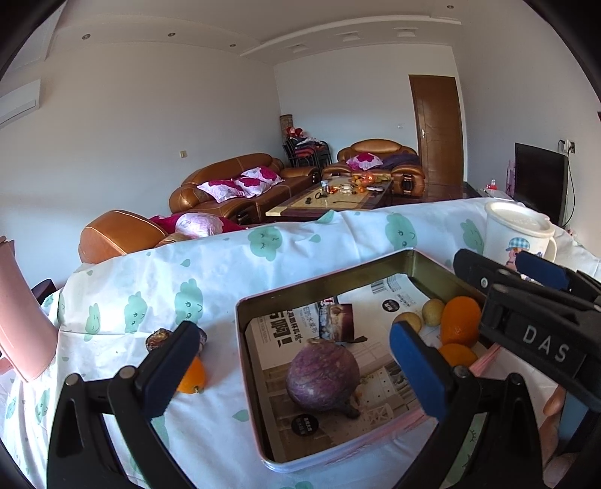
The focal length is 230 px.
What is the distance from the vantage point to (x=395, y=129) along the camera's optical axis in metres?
3.368

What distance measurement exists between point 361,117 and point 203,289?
436.2cm

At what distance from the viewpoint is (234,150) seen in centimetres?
314.4

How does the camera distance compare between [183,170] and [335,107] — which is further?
[335,107]

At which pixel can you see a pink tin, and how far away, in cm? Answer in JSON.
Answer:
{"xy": [319, 280], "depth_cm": 21.9}

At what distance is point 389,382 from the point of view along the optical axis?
148mm

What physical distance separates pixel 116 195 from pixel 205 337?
2.422 m

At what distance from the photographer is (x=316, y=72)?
132.18 inches

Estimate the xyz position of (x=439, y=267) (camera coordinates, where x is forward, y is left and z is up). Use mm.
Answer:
(196, -145, -10)

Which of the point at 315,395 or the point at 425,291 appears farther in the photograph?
the point at 425,291

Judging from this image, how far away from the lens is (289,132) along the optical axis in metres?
3.873

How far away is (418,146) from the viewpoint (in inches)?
132.50

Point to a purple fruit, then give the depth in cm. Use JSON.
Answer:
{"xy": [321, 372], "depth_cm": 12.3}

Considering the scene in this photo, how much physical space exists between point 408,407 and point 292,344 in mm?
118

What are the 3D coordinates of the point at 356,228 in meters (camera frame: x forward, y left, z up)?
(0.289, -0.081, 0.037)

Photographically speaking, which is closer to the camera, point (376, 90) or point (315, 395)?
point (315, 395)

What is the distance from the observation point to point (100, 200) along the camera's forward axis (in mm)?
1612

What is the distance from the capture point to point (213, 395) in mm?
162

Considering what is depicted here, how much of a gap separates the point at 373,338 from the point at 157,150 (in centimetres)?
283.1
